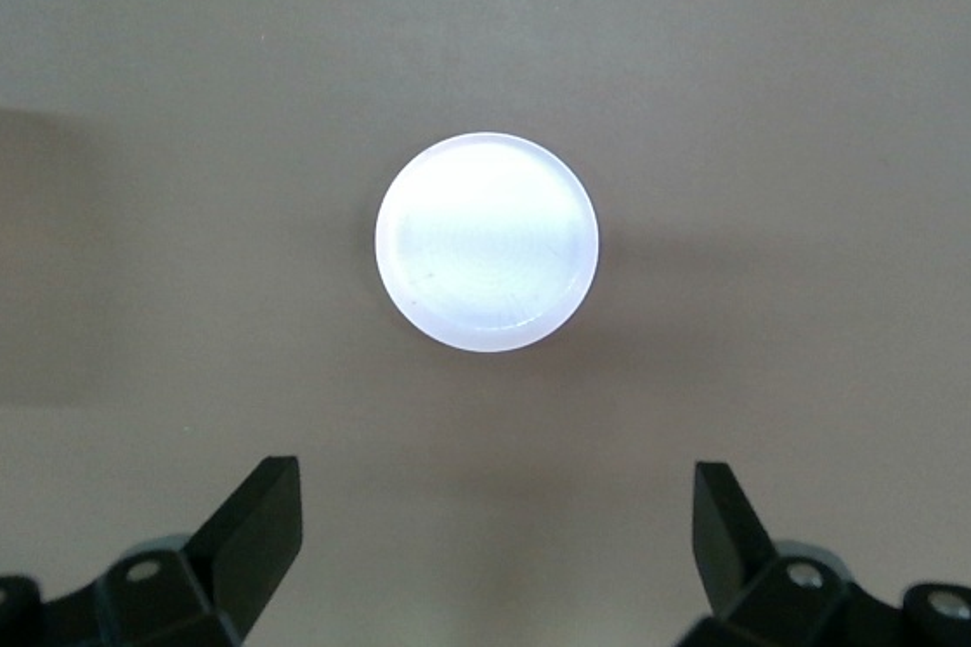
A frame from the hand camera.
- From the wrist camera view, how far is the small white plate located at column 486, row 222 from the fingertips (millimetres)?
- 404mm
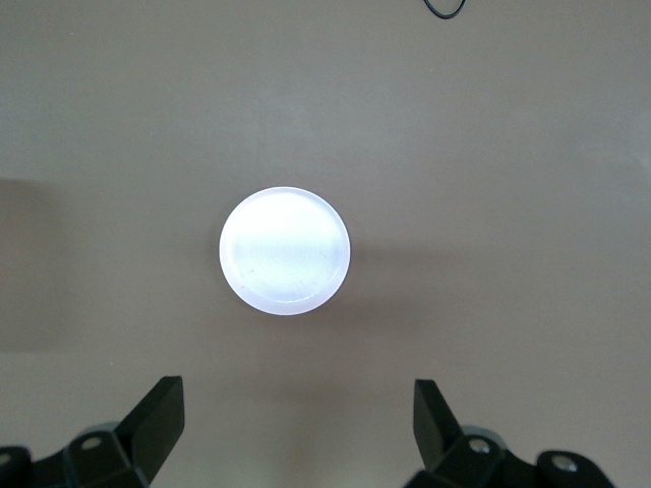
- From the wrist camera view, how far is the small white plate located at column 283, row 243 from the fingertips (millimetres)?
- 406mm
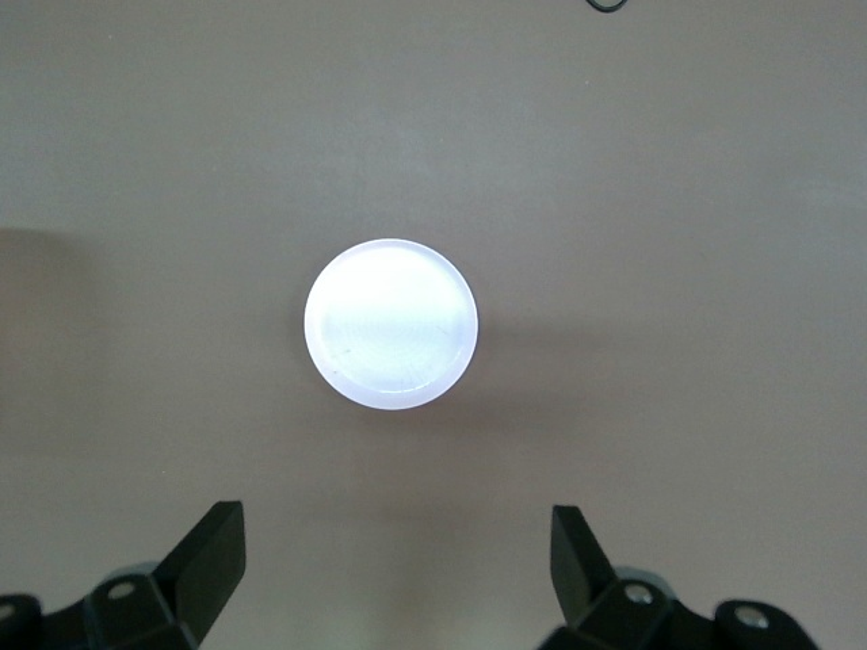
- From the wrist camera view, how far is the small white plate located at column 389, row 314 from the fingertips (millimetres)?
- 408mm
